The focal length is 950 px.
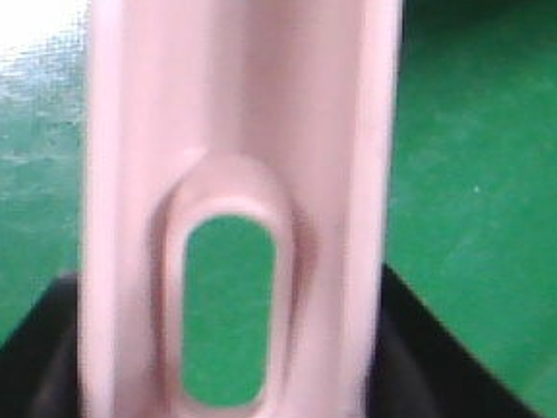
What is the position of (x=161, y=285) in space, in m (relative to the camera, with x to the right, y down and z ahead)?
(-0.014, 0.009, 0.118)

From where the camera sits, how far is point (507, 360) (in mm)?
220

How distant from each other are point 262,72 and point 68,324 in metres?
0.039

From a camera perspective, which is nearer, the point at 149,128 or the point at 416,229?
the point at 149,128

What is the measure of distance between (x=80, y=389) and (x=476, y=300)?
127 mm

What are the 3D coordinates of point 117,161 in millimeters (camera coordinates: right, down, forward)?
(-17, -5, 101)

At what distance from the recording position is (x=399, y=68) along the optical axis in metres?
0.183

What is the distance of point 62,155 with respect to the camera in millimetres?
191

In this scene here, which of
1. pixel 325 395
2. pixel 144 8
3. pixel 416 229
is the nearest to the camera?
pixel 325 395

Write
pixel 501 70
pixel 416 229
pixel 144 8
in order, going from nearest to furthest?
pixel 144 8 → pixel 501 70 → pixel 416 229

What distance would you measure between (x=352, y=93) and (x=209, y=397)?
0.132 meters

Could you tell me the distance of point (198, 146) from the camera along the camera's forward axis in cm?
12.3

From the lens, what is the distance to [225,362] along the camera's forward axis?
21.9cm

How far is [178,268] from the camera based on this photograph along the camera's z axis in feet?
0.388

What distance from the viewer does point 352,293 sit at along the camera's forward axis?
102 millimetres

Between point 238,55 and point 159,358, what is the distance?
0.043 m

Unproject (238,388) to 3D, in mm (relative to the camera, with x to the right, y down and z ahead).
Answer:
(-9, 40, 220)

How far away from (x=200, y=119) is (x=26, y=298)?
0.340ft

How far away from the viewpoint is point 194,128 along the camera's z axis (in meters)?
0.122

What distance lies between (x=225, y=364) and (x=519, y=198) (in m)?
0.075

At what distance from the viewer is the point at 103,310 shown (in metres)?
0.101

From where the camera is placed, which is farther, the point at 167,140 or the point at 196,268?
the point at 196,268

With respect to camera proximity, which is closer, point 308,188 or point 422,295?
point 308,188
